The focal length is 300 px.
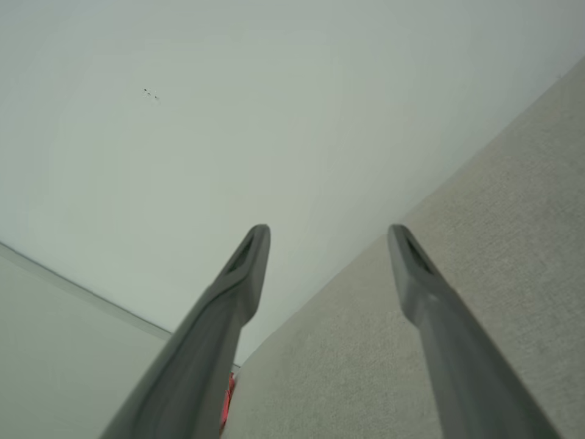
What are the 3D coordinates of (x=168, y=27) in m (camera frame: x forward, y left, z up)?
(0.564, 0.229, 0.357)

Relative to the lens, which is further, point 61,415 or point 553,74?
point 61,415

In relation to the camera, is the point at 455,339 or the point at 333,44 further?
the point at 333,44

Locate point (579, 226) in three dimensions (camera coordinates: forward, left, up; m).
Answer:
(0.190, -0.209, -0.005)

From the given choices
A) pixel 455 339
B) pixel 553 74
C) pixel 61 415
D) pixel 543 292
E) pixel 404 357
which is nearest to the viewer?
pixel 455 339

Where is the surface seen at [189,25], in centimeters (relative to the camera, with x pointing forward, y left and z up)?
(55.4, 18.8, 35.6)

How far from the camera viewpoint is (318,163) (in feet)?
2.094

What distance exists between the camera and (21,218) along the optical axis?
3.148ft

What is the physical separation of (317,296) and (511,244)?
1.272 feet

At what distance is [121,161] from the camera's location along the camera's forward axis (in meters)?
0.756

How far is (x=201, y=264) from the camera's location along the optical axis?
889 millimetres

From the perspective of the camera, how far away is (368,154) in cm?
59.8

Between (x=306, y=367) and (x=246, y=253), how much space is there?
0.397 m

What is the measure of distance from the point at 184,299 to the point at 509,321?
37.57 inches

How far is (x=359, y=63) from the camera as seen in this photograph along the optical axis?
519mm

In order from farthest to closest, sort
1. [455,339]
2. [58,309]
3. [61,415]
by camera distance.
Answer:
[58,309] > [61,415] > [455,339]

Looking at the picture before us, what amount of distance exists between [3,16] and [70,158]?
0.310 m

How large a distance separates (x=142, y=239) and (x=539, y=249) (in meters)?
0.918

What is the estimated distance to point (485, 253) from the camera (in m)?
0.255

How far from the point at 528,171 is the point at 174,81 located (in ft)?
2.066

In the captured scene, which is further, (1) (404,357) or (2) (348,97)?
(2) (348,97)

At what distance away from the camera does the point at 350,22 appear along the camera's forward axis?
49.0 cm

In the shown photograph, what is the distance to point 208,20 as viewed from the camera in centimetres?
54.3
